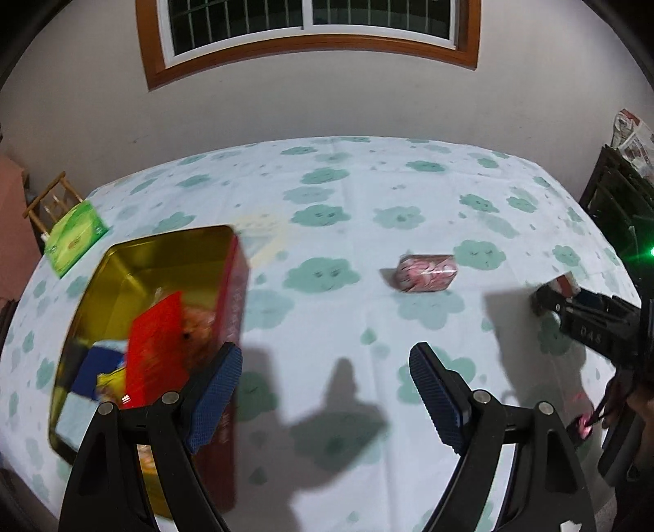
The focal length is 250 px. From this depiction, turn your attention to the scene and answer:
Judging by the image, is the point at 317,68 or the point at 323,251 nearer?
the point at 323,251

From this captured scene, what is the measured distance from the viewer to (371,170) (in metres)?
0.369

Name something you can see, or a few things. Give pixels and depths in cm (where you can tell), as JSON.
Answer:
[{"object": "red packet", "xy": [157, 348], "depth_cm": 14.3}, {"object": "gold toffee tin", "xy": [164, 246], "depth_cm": 22.3}, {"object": "blue packet", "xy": [98, 366]}, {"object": "green tissue pack", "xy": [74, 237]}]

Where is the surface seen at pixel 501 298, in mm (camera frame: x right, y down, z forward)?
(180, 20, 212)

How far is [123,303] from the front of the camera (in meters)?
0.220

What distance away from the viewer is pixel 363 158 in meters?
0.397

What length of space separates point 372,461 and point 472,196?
37.0 cm

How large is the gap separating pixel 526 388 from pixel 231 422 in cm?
24.2

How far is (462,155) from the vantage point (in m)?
0.432

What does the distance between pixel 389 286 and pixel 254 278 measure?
0.130m

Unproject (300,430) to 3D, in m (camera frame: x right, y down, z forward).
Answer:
(-0.018, 0.106, 0.153)

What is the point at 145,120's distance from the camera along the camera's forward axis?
0.830 metres

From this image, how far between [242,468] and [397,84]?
1.276m

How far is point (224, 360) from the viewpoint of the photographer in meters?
0.091

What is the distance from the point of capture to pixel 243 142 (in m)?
1.021

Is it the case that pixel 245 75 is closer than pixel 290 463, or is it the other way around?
pixel 290 463

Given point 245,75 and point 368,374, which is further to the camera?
point 245,75

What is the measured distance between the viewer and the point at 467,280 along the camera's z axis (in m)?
0.229
